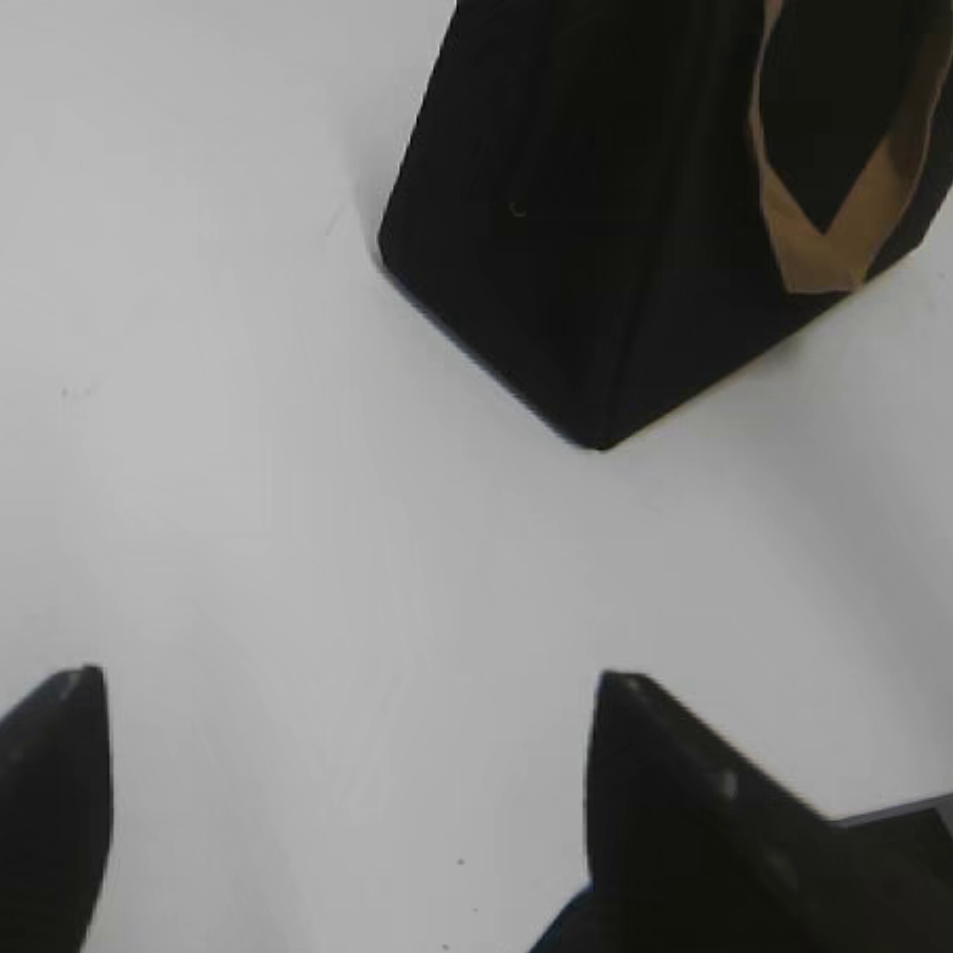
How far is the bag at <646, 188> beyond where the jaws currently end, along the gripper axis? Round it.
The bag at <646, 188> is 28 centimetres ahead.
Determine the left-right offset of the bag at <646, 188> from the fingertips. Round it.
Should be 11 centimetres right.
